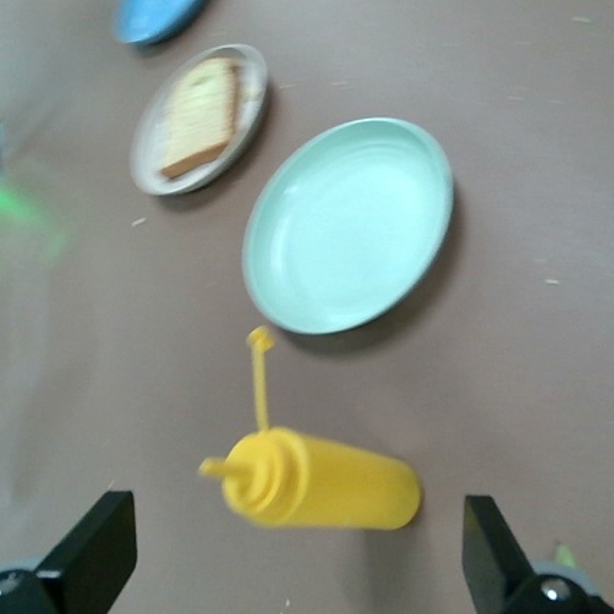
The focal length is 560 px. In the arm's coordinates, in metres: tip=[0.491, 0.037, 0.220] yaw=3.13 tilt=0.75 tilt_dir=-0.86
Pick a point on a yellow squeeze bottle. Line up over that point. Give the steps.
Yellow squeeze bottle: pixel (285, 476)
Going straight down, the gripper lands at: (517, 526)
Gap right in the image ≈ -0.068 m
Gap up in the image ≈ 0.022 m
Image right, in the arm's axes = (cos(yaw), sin(yaw)) = (cos(3.13), sin(3.13)) = (-1.000, 0.012)
Image up, in the arm's axes = (-sin(yaw), cos(yaw)) = (-0.012, -1.000)
Move = gap right × image right + gap up × image up = -0.068 × (-1.000, 0.012) + 0.022 × (-0.012, -1.000) = (0.068, -0.023) m
New position = tip + move = (0.491, 0.037) + (0.068, -0.023) = (0.559, 0.014) m
Length of the move = √(0.068² + (-0.023)²) = 0.072 m
Lined up to begin with (within 0.02 m)? 0.072 ≥ 0.02, so no
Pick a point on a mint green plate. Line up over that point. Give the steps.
Mint green plate: pixel (348, 221)
Going straight down, the gripper lands at: (517, 526)
Gap right in the image ≈ -0.111 m
Gap up in the image ≈ 0.254 m
Image right, in the arm's axes = (cos(yaw), sin(yaw)) = (cos(3.13), sin(3.13)) = (-1.000, 0.012)
Image up, in the arm's axes = (-sin(yaw), cos(yaw)) = (-0.012, -1.000)
Move = gap right × image right + gap up × image up = -0.111 × (-1.000, 0.012) + 0.254 × (-0.012, -1.000) = (0.108, -0.255) m
New position = tip + move = (0.491, 0.037) + (0.108, -0.255) = (0.599, -0.218) m
Length of the move = √(0.108² + (-0.255)²) = 0.277 m
Lined up to begin with (within 0.02 m)? 0.277 ≥ 0.02, so no
